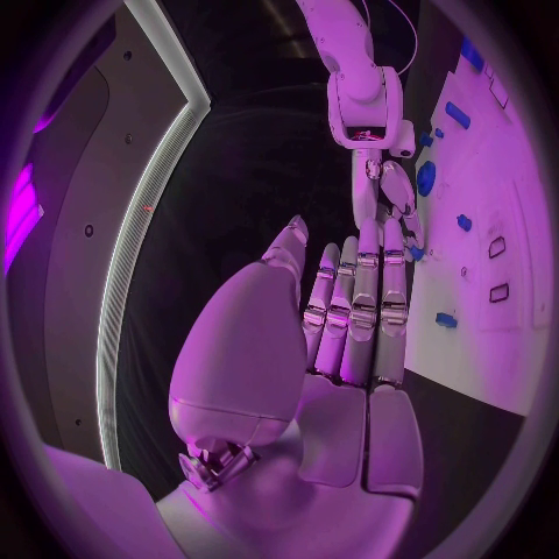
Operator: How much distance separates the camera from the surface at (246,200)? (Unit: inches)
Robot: 28.4 inches
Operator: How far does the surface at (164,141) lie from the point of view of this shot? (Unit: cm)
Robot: 88.2 centimetres
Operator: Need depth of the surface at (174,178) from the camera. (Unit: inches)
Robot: 37.2 inches
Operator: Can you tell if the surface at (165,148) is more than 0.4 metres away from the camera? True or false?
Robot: true
